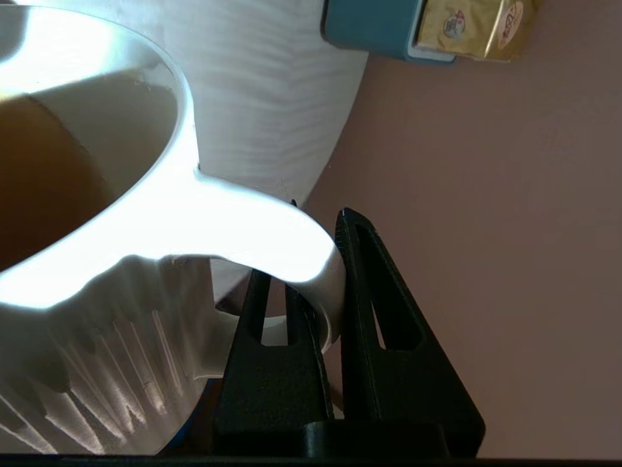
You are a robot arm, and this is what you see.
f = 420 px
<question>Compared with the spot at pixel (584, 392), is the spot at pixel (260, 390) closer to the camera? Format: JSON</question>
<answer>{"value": true}</answer>
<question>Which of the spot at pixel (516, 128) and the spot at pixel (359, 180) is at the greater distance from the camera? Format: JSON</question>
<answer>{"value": "spot at pixel (359, 180)"}</answer>
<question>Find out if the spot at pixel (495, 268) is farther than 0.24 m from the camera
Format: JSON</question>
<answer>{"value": true}</answer>
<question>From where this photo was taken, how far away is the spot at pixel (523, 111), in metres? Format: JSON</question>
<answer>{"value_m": 0.396}</answer>
